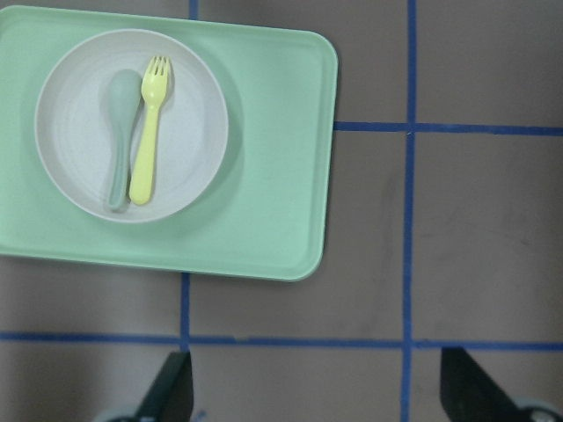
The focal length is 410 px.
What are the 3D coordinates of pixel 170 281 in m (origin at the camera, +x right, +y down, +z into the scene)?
(-0.124, 0.077, 0.451)

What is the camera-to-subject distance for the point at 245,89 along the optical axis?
45.0cm

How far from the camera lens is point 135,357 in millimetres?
450

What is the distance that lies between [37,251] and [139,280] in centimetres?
11.6

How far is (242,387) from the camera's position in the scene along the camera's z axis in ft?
1.478

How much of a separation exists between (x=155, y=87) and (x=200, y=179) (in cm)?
10.8

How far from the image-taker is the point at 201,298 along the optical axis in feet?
1.480

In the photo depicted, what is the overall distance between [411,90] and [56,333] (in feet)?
1.564

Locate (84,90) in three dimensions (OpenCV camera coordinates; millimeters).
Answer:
(-213, -132, 439)

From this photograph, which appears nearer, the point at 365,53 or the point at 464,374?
the point at 464,374

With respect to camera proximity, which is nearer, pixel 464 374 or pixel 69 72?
pixel 464 374

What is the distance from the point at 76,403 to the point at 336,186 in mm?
374

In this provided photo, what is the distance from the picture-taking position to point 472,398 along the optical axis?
0.121 meters

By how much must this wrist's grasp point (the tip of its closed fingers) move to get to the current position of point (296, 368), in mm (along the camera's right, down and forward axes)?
(2, 115, 290)

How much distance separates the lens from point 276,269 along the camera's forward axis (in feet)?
1.473

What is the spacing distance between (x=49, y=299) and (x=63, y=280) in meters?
0.027

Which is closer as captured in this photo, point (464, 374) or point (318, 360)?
point (464, 374)

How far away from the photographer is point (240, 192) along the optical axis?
1.475 ft

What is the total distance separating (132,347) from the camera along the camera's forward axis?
17.73 inches

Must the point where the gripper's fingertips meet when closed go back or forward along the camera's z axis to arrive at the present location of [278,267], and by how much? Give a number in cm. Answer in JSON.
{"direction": "forward", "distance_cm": 28.9}

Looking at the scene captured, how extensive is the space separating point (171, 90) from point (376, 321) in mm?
339

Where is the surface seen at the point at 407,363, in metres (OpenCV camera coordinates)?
(0.138, 0.167, 0.451)

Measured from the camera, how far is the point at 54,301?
1.479ft

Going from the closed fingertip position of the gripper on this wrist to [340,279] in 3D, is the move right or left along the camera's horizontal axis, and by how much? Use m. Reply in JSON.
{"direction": "right", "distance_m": 0.052}

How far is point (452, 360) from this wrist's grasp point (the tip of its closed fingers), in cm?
5.1
